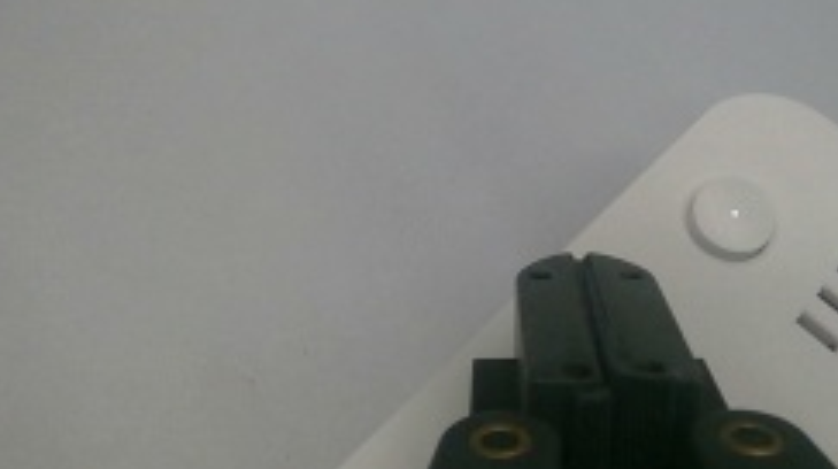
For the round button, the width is 1.4 cm.
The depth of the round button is 12.6 cm.
